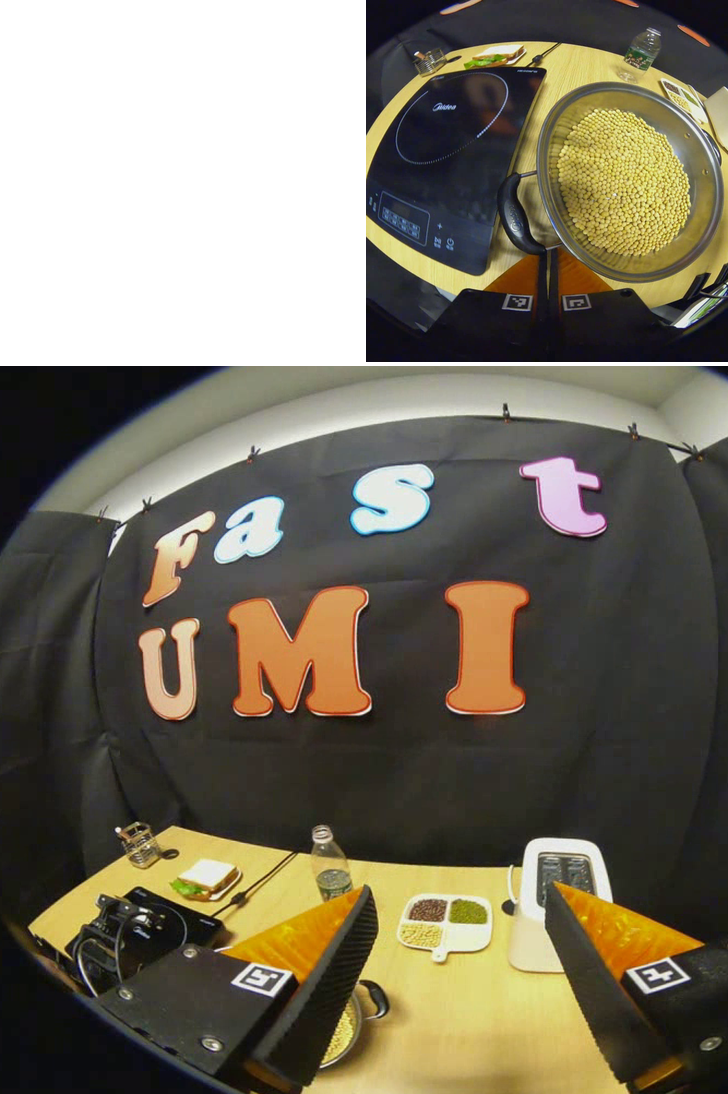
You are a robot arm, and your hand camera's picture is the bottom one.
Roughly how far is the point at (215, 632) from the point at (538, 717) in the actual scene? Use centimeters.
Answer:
They're about 75.4 centimeters apart.
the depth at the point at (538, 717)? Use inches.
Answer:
24.9 inches, roughly.
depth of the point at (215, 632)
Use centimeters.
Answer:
That's 79.0 centimeters.
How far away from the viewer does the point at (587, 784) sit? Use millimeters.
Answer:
It's about 615 millimeters away.
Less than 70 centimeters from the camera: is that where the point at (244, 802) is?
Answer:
No.
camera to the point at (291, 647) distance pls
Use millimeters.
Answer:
744 millimeters, roughly.
